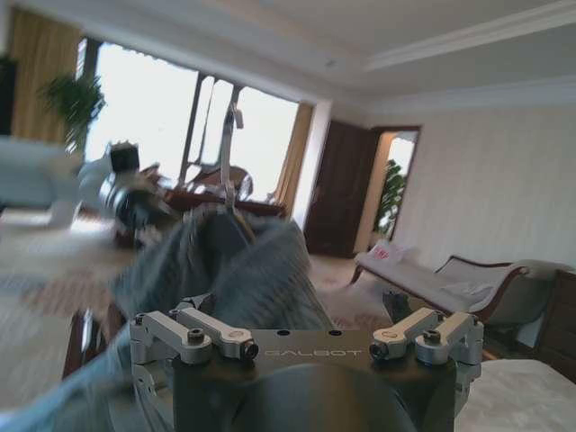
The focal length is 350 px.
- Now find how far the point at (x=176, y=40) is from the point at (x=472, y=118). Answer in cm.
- Estimated: 349.0 cm.
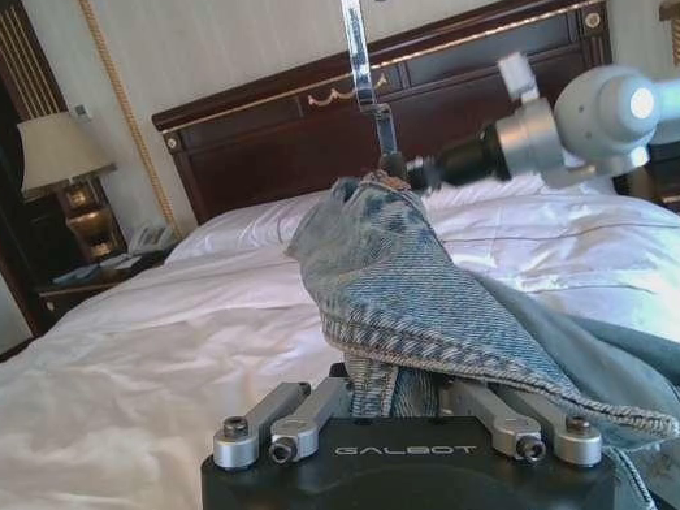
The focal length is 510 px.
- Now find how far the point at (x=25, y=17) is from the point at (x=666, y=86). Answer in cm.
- Estimated: 293.7 cm.
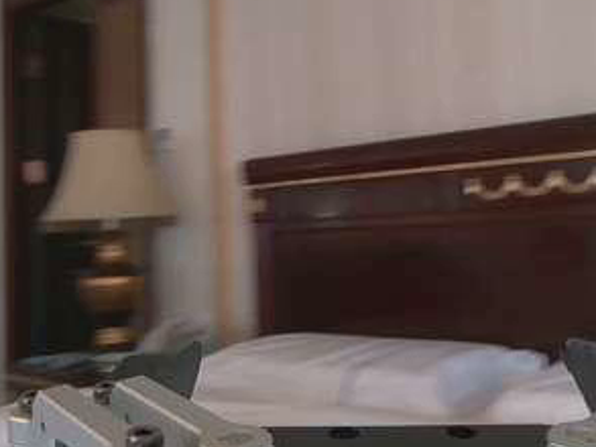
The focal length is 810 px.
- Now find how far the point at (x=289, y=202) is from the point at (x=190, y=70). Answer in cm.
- Estimated: 59.0 cm.
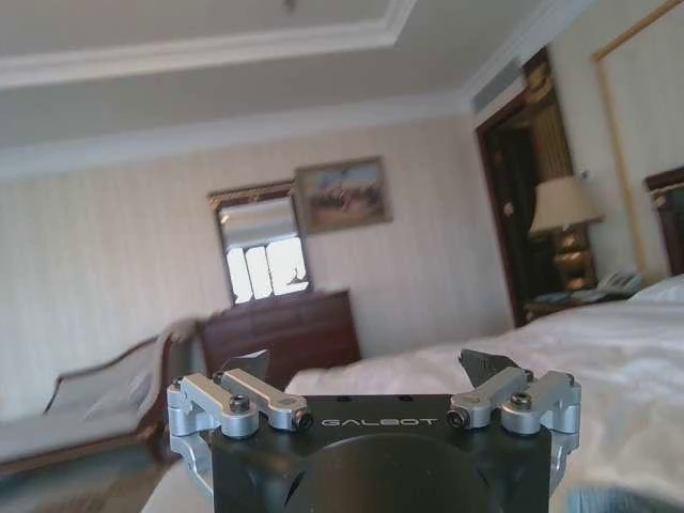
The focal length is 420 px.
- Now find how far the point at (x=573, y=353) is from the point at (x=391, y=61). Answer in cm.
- Estimated: 256.2 cm.
